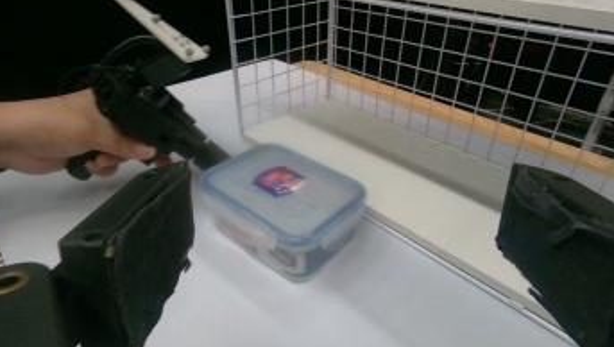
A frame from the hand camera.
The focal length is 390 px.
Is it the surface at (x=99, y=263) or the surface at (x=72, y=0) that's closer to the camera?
the surface at (x=99, y=263)

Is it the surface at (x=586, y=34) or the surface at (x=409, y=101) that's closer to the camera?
the surface at (x=586, y=34)

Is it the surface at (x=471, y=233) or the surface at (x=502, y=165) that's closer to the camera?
the surface at (x=471, y=233)

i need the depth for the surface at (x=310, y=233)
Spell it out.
twenty-seven centimetres

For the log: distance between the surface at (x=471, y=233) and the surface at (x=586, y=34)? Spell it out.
seventeen centimetres

